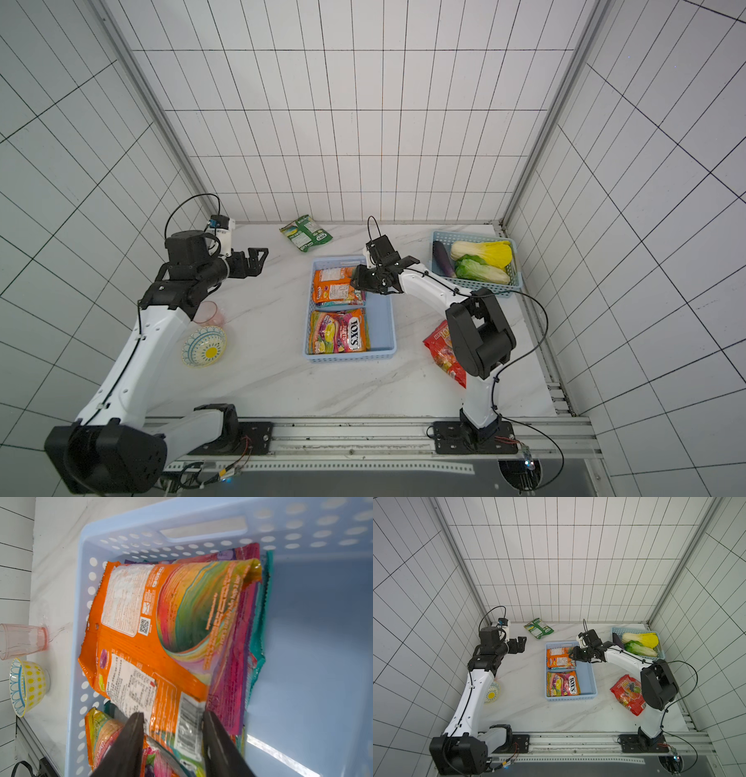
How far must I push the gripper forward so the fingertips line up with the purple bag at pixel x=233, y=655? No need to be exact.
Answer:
1 in
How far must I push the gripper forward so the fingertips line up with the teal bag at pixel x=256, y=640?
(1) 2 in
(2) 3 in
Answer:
1
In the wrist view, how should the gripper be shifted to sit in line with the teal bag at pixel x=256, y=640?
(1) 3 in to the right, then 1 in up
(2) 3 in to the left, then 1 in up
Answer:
1
